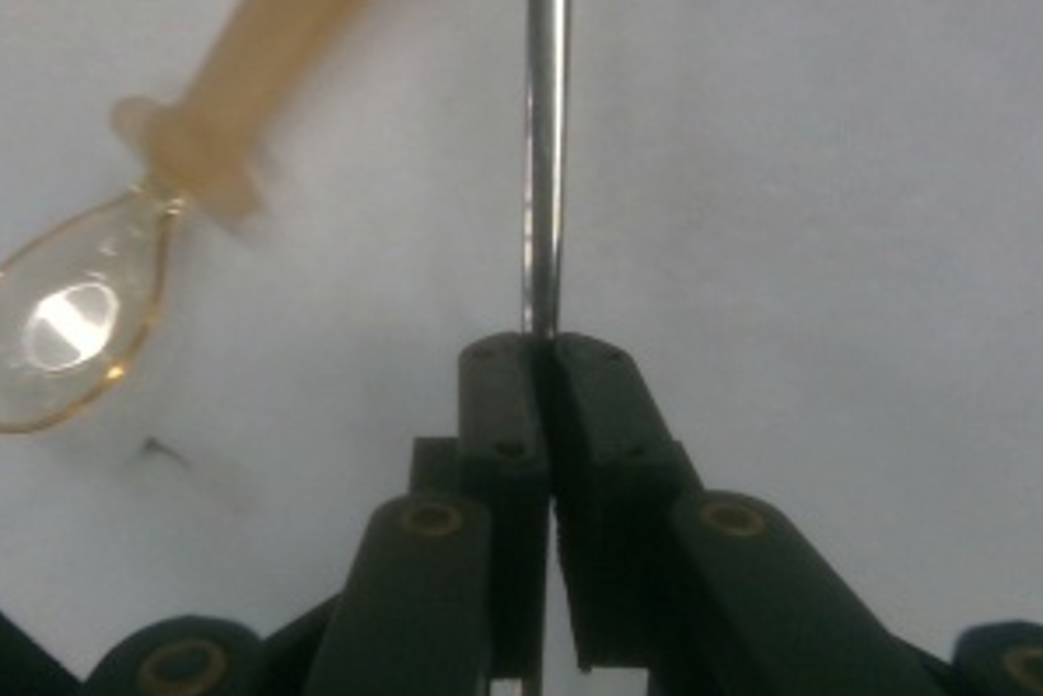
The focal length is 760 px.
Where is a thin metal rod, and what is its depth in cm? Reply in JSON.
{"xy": [540, 316], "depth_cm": 9.3}
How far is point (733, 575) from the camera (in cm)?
6.2
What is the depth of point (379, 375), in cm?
13.7
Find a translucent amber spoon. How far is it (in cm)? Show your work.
Position in the image: (54, 323)
Edge pixels: (116, 107), (248, 211)
Size in pixels = sqrt((248 - 116)**2 + (211 - 107)**2) = 168 px
Physical size ~ 2.8 cm
Depth = focal length * physical size / size in pixels = 760 * 2.8 / 168 = 12.7 cm
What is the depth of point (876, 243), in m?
0.131
